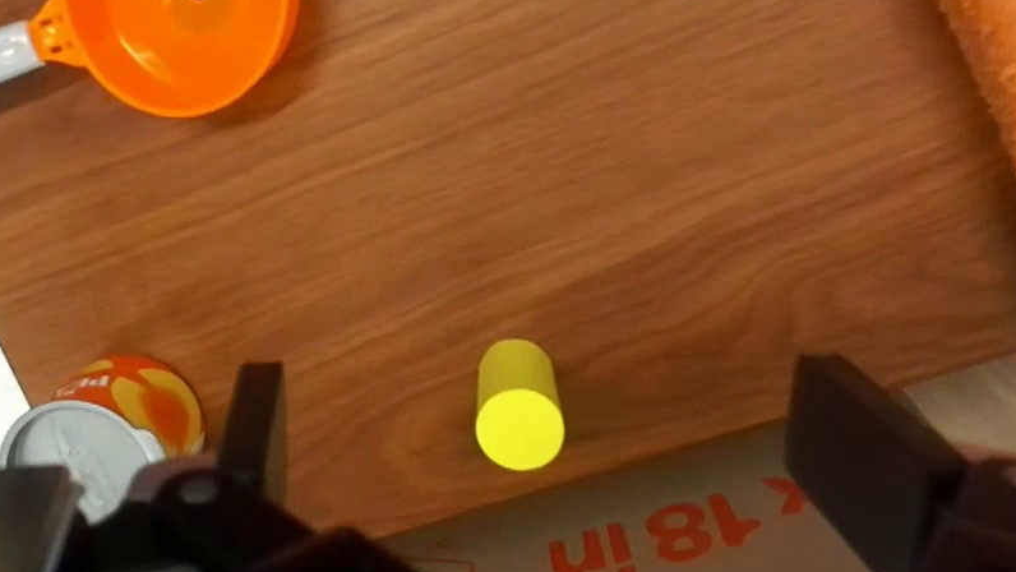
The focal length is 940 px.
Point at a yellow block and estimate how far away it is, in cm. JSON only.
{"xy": [520, 410], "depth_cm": 32.5}
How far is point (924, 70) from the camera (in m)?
0.33
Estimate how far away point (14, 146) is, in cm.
38.5
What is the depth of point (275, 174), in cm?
37.3
